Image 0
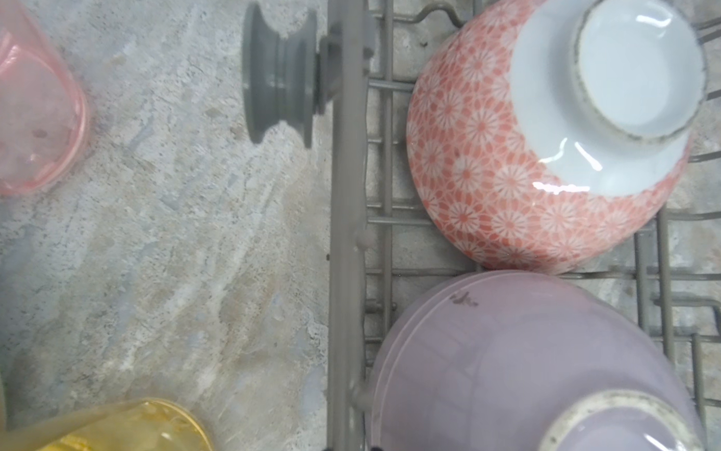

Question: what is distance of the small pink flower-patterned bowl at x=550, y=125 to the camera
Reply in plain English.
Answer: It's about 12.2 centimeters away.

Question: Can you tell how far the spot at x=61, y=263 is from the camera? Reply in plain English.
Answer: Somewhere near 14.4 centimeters.

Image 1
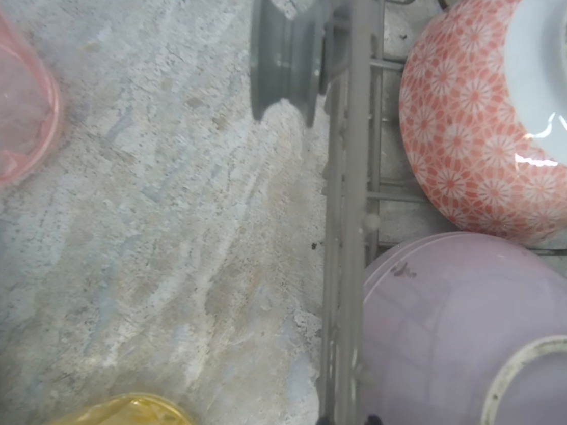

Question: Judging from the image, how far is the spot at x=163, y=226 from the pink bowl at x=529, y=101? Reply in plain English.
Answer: About 15.2 centimeters apart.

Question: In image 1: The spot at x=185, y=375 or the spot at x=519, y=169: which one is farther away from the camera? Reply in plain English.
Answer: the spot at x=185, y=375

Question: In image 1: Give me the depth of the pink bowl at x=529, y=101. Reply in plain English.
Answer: About 10.6 centimeters from the camera.

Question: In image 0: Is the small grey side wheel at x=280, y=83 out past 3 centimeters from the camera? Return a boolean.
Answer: true

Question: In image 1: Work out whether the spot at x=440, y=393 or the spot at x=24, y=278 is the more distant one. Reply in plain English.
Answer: That would be the spot at x=24, y=278.

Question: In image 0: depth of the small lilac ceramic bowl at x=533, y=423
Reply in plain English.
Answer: 8.7 centimeters, roughly.

